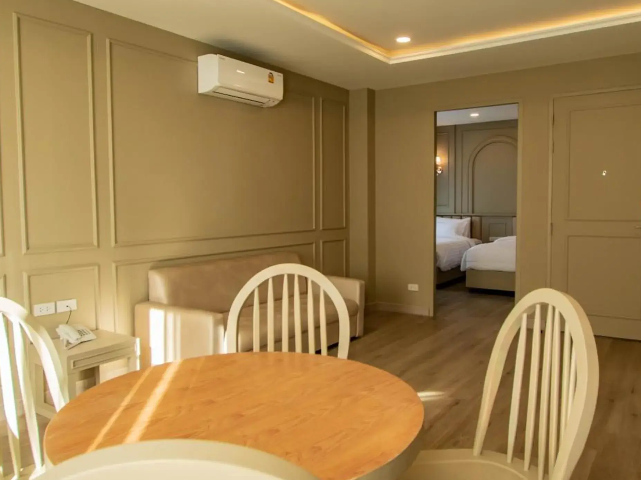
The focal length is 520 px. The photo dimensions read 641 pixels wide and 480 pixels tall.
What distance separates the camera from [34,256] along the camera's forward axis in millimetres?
3042

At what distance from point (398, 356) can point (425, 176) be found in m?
2.15

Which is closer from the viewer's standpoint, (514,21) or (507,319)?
(507,319)

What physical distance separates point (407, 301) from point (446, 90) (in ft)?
7.43

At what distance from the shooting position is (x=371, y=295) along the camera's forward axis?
19.4ft

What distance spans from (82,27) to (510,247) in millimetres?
5415

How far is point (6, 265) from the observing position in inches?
115

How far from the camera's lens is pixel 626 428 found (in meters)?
2.82

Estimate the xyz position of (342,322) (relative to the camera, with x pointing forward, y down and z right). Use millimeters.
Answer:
(2119, 333, 91)

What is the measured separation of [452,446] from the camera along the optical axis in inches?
101

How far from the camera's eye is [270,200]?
15.5ft

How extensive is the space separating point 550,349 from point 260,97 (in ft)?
11.0

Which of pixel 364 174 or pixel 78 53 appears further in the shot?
pixel 364 174

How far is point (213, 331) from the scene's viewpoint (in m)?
3.09

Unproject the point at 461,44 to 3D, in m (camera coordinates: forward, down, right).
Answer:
(4.32, -1.65, 1.19)

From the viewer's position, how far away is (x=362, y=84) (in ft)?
17.7

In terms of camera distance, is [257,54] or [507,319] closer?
[507,319]

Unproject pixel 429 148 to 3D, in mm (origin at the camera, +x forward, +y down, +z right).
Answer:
(5433, -960, 1141)

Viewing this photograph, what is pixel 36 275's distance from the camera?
306 cm

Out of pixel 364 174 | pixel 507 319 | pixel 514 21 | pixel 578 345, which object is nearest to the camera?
pixel 578 345

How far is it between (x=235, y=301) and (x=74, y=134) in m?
1.84

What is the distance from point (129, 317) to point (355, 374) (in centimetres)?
242

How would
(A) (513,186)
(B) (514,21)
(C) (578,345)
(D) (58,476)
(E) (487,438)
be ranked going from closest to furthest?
(D) (58,476) → (C) (578,345) → (E) (487,438) → (B) (514,21) → (A) (513,186)
